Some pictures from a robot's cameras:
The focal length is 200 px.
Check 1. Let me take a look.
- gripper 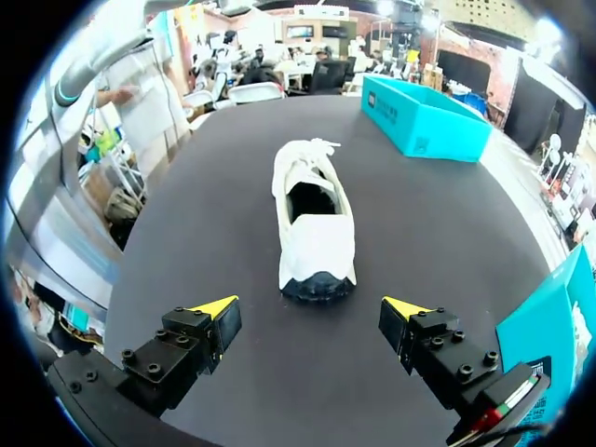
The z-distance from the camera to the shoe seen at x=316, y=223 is 15 centimetres.
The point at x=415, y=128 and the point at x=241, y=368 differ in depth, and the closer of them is the point at x=241, y=368.
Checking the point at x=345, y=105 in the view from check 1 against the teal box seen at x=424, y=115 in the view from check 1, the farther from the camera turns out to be the point at x=345, y=105 in the view from check 1.
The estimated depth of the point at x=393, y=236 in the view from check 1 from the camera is 28 centimetres.
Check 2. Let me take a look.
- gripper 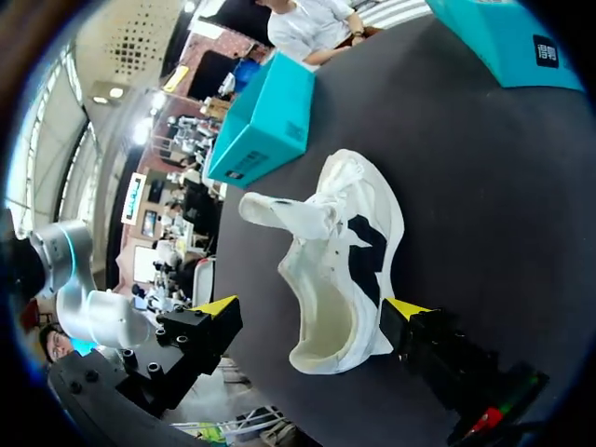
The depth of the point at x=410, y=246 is 22 centimetres.
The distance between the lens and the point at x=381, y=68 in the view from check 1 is 320 centimetres.
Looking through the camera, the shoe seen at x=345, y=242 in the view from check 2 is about 19 centimetres away.
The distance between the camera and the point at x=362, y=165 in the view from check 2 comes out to 23 centimetres.
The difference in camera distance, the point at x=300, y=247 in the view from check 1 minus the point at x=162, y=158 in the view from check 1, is -65 centimetres.
